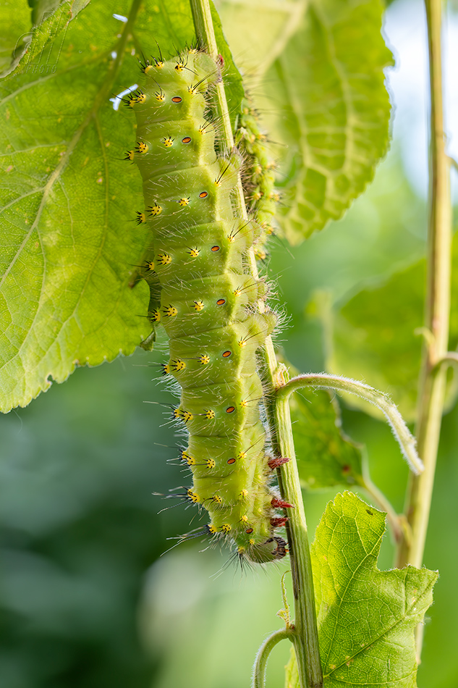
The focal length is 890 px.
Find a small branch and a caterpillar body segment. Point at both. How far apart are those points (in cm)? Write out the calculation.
Small branch: at (367, 396), depth ≈ 10.7 cm
Caterpillar body segment: at (208, 304), depth ≈ 11.8 cm
Difference across the image ≈ 2.3 cm
Depth difference = 11.8 − 10.7 = 1.1 cm
Total distance = √(difference across the image² + depth difference²) = √(2.3² + 1.1²) = 2.5 cm
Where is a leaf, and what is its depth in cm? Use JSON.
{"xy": [323, 443], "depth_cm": 14.9}
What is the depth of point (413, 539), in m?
0.145
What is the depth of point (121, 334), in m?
0.124
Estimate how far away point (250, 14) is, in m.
0.168
